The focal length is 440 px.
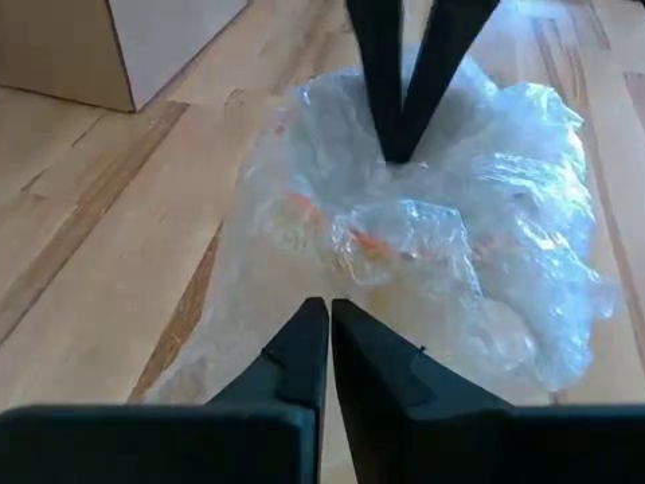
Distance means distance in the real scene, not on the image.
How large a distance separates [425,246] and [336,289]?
0.030 m

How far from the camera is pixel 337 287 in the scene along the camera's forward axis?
0.450 ft

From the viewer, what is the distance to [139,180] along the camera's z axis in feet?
0.895

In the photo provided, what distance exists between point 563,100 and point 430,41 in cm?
28.2

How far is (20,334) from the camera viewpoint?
0.198 m

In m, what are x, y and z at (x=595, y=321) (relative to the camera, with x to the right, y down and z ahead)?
(0.138, 0.041, 0.228)

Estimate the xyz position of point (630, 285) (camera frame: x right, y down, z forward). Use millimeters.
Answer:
(166, 24, 244)

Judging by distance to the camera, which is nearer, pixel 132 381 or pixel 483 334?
pixel 483 334

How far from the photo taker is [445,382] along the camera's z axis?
66 mm

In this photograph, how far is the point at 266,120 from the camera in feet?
1.060

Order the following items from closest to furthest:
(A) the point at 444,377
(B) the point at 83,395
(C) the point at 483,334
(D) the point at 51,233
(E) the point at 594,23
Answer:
1. (A) the point at 444,377
2. (C) the point at 483,334
3. (B) the point at 83,395
4. (D) the point at 51,233
5. (E) the point at 594,23

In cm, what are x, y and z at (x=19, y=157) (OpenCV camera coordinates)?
(-20.5, -5.7, 27.9)

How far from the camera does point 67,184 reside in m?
0.266

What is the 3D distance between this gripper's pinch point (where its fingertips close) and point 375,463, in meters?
0.042

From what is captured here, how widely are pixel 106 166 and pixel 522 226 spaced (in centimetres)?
25.1

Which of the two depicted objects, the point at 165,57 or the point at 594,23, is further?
the point at 594,23

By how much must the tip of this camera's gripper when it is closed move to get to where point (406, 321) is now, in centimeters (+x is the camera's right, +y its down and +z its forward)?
(2.3, 0.4, 2.4)

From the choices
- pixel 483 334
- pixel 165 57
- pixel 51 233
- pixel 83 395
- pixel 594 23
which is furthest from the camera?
pixel 594 23

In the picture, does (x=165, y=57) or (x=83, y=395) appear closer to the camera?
(x=83, y=395)

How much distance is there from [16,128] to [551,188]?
1.114 feet

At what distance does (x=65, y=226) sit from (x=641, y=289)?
324mm

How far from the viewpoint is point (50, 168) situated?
0.275 m

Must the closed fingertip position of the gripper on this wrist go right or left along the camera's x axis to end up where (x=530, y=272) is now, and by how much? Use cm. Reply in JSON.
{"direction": "right", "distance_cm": 6.3}

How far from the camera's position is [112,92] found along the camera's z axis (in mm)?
307

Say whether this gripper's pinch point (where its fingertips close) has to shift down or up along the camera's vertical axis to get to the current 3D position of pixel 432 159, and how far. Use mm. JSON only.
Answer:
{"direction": "up", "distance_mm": 50}

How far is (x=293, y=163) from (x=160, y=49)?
23.7cm

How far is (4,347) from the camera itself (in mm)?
193
